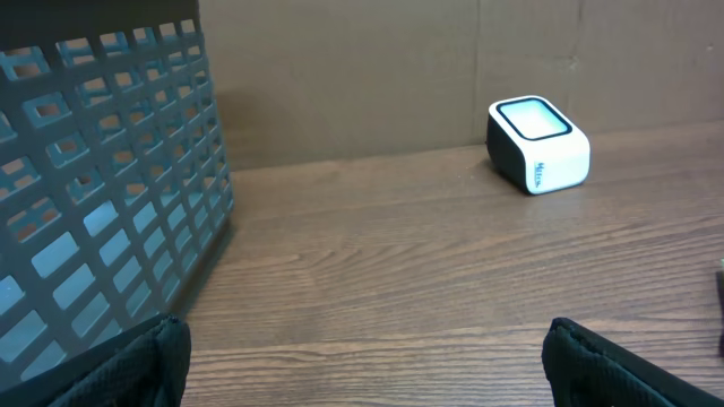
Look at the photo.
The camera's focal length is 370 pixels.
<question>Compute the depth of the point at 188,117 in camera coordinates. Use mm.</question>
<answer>349 millimeters</answer>
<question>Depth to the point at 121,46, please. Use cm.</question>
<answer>25.6 centimeters</answer>
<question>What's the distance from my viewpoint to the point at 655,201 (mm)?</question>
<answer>416 millimeters</answer>
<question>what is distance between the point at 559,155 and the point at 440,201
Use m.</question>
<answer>0.149 meters</answer>
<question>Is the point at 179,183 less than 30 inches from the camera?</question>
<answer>yes</answer>
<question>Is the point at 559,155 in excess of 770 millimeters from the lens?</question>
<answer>no</answer>
